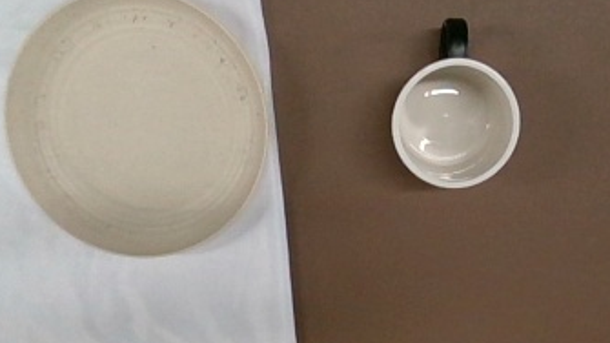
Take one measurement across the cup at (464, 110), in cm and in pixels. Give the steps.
Physical span ≈ 10.5 cm
Endpoints: (422, 177), (491, 67)
Span in the image = √((491 - 422)² + (177 - 67)²) = 130 px
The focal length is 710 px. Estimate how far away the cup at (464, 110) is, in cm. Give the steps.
Distance = focal length × physical span / span in the image = 710 × 10.5 / 130 = 57.3 cm
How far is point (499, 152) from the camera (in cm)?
56.6
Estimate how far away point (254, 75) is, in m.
0.587
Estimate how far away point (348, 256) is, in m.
0.633
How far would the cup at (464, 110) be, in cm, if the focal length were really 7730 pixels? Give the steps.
Distance = focal length × physical span / span in the image = 7730 × 10.5 / 130 = 624.3 cm
